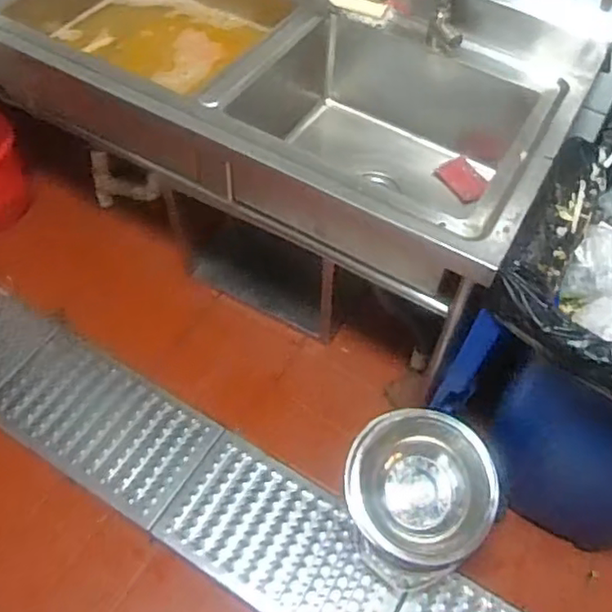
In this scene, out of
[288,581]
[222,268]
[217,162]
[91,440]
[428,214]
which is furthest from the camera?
[222,268]

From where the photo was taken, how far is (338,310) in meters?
1.645

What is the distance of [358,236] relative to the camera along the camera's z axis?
1.179 meters

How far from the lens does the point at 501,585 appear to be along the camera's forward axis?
1471 millimetres

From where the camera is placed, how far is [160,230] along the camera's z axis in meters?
1.872

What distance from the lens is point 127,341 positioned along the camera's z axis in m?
1.826

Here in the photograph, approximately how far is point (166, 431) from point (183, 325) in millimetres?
307

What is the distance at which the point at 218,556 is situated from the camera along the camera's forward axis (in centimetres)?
147.4

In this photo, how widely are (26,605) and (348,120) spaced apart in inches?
48.26

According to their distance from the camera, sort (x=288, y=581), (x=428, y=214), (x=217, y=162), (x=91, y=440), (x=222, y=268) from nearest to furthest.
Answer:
(x=428, y=214) → (x=217, y=162) → (x=288, y=581) → (x=91, y=440) → (x=222, y=268)

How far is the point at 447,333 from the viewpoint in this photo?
122.1cm

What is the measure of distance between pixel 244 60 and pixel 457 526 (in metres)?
0.965

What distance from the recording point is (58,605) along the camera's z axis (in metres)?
1.412

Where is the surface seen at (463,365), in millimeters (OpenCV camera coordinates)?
(276, 102, 1115)

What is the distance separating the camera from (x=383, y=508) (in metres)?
1.255

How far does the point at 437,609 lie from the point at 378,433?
450mm

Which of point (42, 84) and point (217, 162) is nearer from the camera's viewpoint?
point (217, 162)

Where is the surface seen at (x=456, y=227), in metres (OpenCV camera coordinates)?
(0.239, -0.125, 0.994)

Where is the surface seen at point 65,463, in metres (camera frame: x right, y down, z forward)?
(-0.547, 0.355, 1.559)

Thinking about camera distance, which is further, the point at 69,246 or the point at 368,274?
the point at 69,246

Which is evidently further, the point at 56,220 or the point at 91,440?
the point at 56,220

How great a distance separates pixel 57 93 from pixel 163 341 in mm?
692

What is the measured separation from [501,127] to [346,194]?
1.716ft
